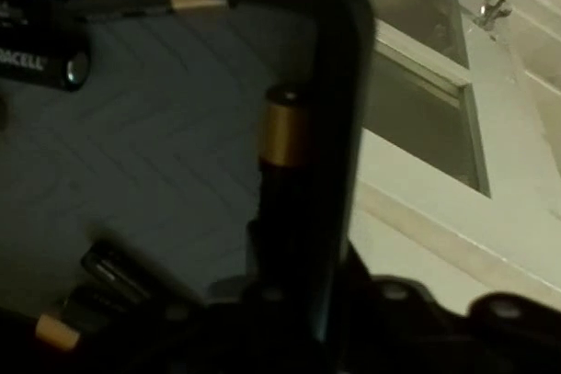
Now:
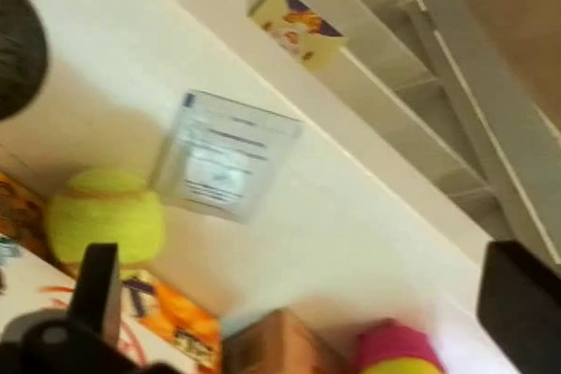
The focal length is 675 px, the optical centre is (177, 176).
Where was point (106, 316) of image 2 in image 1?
on the gripper
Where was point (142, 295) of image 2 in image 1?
out of view
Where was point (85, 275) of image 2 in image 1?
on the gripper
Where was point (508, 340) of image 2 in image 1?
on the gripper
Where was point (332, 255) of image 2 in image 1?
out of view
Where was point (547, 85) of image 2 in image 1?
out of view
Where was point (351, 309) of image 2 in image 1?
out of view
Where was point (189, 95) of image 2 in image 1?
out of view
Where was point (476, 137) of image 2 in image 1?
out of view
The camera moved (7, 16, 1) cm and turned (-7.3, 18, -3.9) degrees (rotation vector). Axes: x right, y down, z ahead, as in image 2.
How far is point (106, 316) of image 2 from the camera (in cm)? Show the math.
In image 1: it moves with the camera, so can't triangulate
Estimated depth ≈ 13.1 cm
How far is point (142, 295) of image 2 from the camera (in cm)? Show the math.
In image 1: out of view, so can't triangulate
Estimated depth ≈ 40.9 cm
